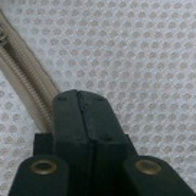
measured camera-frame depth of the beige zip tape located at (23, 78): 0.114 meters.
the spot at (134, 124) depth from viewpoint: 0.103 meters.
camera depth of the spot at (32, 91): 0.112 meters.
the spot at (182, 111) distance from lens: 0.121 meters.
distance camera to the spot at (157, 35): 0.127 meters.
